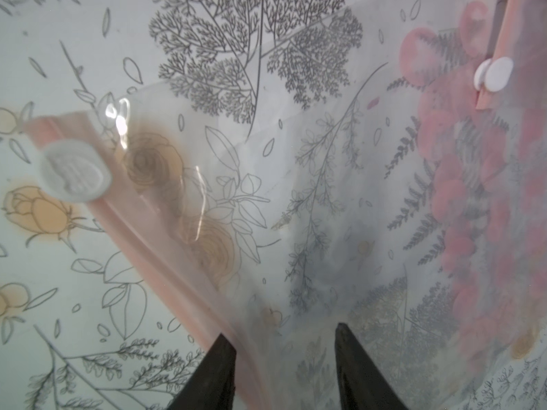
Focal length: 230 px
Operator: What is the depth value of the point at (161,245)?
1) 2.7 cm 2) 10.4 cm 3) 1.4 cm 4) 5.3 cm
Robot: 2) 10.4 cm
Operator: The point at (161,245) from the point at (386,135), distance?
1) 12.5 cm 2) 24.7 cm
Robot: 1) 12.5 cm
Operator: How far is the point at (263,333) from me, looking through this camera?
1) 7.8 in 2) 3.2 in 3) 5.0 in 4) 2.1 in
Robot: 3) 5.0 in
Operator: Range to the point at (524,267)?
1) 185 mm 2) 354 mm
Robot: 1) 185 mm
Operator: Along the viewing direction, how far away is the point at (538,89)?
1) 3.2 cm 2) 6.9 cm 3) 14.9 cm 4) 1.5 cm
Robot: 3) 14.9 cm
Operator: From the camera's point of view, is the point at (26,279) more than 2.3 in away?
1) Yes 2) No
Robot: 1) Yes
